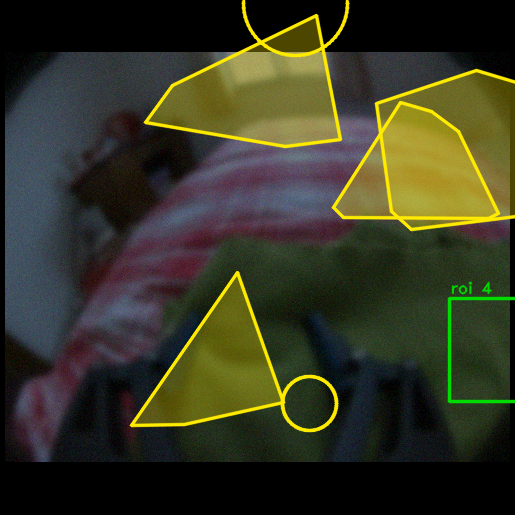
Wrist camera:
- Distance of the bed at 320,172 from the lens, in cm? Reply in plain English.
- The camera is separated from the bed at 320,172 by 26.4 centimetres.
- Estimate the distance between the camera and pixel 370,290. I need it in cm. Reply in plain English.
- The camera sees pixel 370,290 at a depth of 11.0 centimetres.
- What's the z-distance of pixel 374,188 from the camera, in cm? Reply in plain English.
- Looking through the camera, pixel 374,188 is about 21.1 centimetres away.
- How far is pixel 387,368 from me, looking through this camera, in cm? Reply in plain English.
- In camera coordinates, pixel 387,368 has a depth of 6.2 centimetres.
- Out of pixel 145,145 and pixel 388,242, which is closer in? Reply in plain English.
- Measured from the camera, the closer of pixel 145,145 and pixel 388,242 is pixel 388,242.
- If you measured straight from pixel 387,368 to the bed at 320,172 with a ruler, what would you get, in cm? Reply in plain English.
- The segment joining pixel 387,368 and the bed at 320,172 has a length of 28.5 centimetres.
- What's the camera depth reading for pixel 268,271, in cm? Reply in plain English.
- The distance between the camera and pixel 268,271 comes out to 11.9 centimetres.
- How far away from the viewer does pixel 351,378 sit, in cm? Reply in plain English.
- From where the picture was taken, pixel 351,378 is about 6.4 centimetres away.
